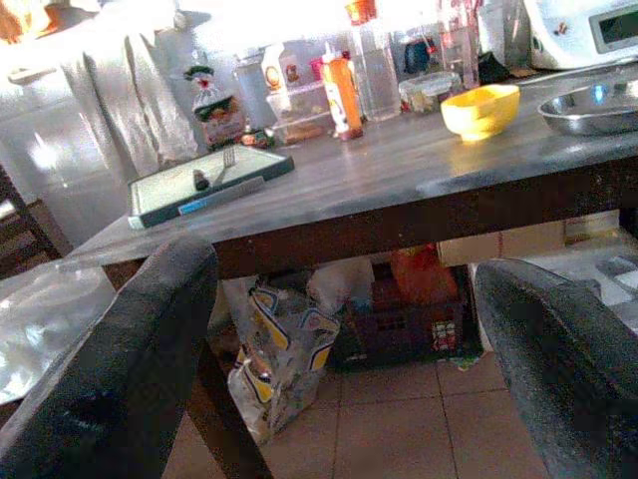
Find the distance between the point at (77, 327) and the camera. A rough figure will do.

around 0.91 meters

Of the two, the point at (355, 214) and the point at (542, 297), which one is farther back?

the point at (355, 214)

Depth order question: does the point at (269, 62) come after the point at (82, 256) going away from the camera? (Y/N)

Y

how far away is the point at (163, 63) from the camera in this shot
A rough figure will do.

around 1.13 meters

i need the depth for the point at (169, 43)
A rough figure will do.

around 1.12 meters

